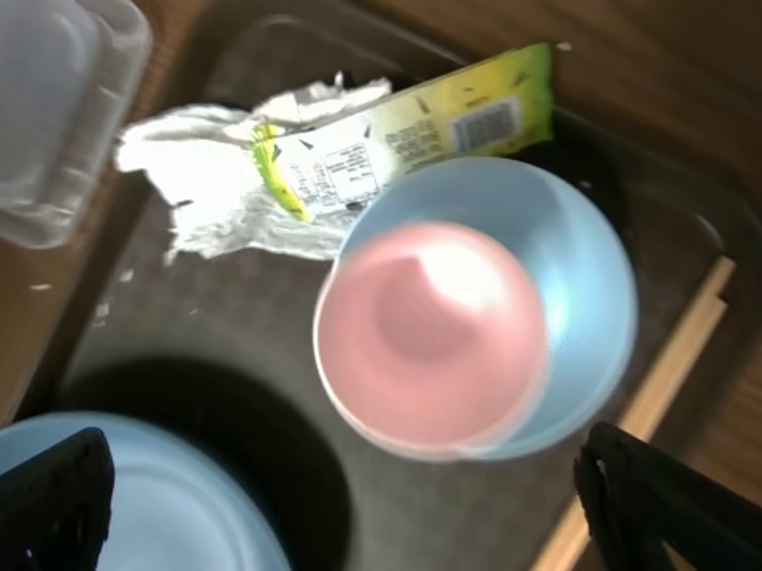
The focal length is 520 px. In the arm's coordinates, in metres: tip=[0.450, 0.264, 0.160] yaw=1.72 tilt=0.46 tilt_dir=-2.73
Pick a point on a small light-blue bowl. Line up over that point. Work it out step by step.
Small light-blue bowl: pixel (580, 286)
Where the gripper would land: (366, 389)
Offset right in the picture ~ 0.088 m
Offset up in the picture ~ 0.036 m
Picture right, in the arm's axes = (cos(yaw), sin(yaw)) = (cos(1.72), sin(1.72)) = (-0.149, 0.989)
Picture up, in the arm's axes = (-sin(yaw), cos(yaw)) = (-0.989, -0.149)
Move = offset right * picture right + offset up * picture up = 0.088 * (-0.149, 0.989) + 0.036 * (-0.989, -0.149) = (-0.049, 0.082) m
Goal = tip + move = (0.450, 0.264) + (-0.049, 0.082) = (0.401, 0.346) m
Distance to move = sqrt((-0.049)**2 + 0.082**2) = 0.096 m
Lined up already (within 0.02 m)? 0.096 >= 0.02, so no
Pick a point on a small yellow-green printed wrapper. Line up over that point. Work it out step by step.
Small yellow-green printed wrapper: pixel (437, 118)
Where the gripper would land: (366, 389)
Offset right in the picture ~ 0.026 m
Offset up in the picture ~ 0.107 m
Picture right, in the arm's axes = (cos(yaw), sin(yaw)) = (cos(1.72), sin(1.72)) = (-0.149, 0.989)
Picture up, in the arm's axes = (-sin(yaw), cos(yaw)) = (-0.989, -0.149)
Move = offset right * picture right + offset up * picture up = 0.026 * (-0.149, 0.989) + 0.107 * (-0.989, -0.149) = (-0.110, 0.010) m
Goal = tip + move = (0.450, 0.264) + (-0.110, 0.010) = (0.340, 0.274) m
Distance to move = sqrt((-0.110)**2 + 0.010**2) = 0.110 m
Lined up already (within 0.02 m)? 0.110 >= 0.02, so no
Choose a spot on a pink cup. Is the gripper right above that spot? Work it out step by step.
Pink cup: pixel (429, 332)
Where the gripper would land: (366, 389)
Offset right in the picture ~ 0.021 m
Offset up in the picture ~ 0.019 m
Picture right, in the arm's axes = (cos(yaw), sin(yaw)) = (cos(1.72), sin(1.72)) = (-0.149, 0.989)
Picture up, in the arm's axes = (-sin(yaw), cos(yaw)) = (-0.989, -0.149)
Move = offset right * picture right + offset up * picture up = 0.021 * (-0.149, 0.989) + 0.019 * (-0.989, -0.149) = (-0.022, 0.018) m
Goal = tip + move = (0.450, 0.264) + (-0.022, 0.018) = (0.428, 0.282) m
Distance to move = sqrt((-0.022)**2 + 0.018**2) = 0.028 m
Lined up (within 0.02 m)? 0.028 >= 0.02, so no
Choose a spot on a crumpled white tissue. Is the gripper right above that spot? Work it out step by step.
Crumpled white tissue: pixel (215, 175)
Where the gripper would land: (366, 389)
Offset right in the picture ~ -0.077 m
Offset up in the picture ~ 0.087 m
Picture right, in the arm's axes = (cos(yaw), sin(yaw)) = (cos(1.72), sin(1.72)) = (-0.149, 0.989)
Picture up, in the arm's axes = (-sin(yaw), cos(yaw)) = (-0.989, -0.149)
Move = offset right * picture right + offset up * picture up = -0.077 * (-0.149, 0.989) + 0.087 * (-0.989, -0.149) = (-0.075, -0.089) m
Goal = tip + move = (0.450, 0.264) + (-0.075, -0.089) = (0.375, 0.175) m
Distance to move = sqrt((-0.075)**2 + (-0.089)**2) = 0.116 m
Lined up (within 0.02 m)? 0.116 >= 0.02, so no
